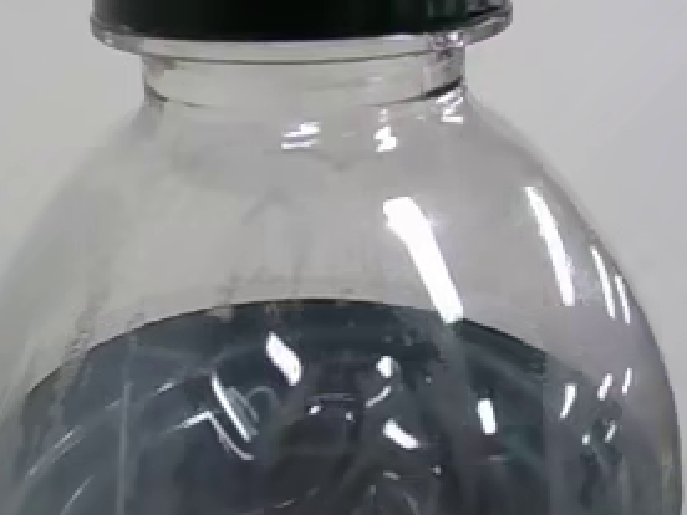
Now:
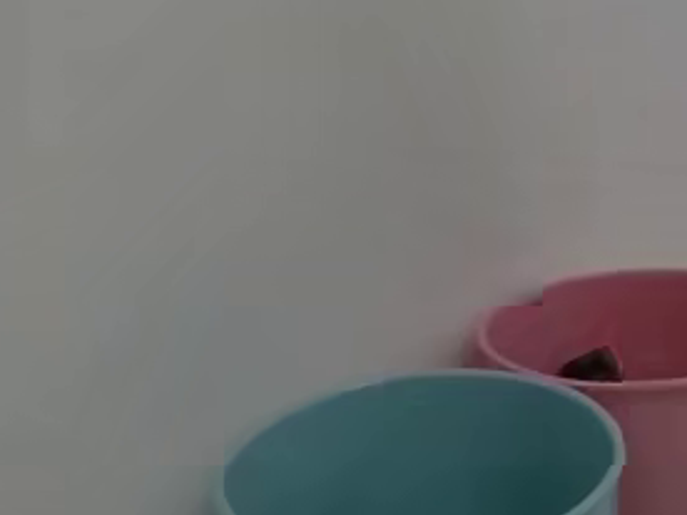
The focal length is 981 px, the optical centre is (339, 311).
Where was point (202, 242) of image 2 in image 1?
out of view
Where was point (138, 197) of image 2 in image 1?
out of view
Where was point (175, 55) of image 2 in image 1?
out of view
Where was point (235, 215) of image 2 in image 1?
out of view
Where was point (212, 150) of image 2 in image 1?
out of view
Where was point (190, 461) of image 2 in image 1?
out of view
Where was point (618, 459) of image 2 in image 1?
out of view
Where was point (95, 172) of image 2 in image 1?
out of view
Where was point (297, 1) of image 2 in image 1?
out of view
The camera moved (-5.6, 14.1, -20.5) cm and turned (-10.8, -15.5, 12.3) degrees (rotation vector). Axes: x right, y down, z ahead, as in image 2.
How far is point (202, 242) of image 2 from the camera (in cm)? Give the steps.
Same point in image 1: out of view, so can't triangulate
Depth ≈ 41.7 cm
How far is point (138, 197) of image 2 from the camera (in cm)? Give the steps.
Same point in image 1: out of view, so can't triangulate
Depth ≈ 39.4 cm
